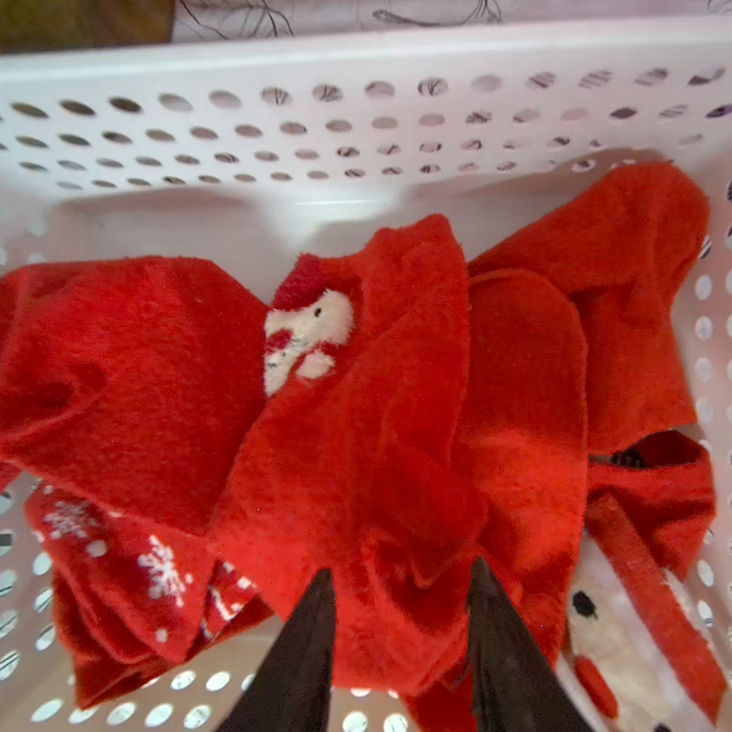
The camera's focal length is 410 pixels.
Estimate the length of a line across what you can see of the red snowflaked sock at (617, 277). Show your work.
Physical size ≈ 7.7 cm
Edges: (568, 204), (684, 377)
Size in the image = √((684 − 568)² + (377 − 204)²) = 208 px
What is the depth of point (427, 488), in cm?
9.6
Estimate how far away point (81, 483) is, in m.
0.117
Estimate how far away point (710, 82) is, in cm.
11.4
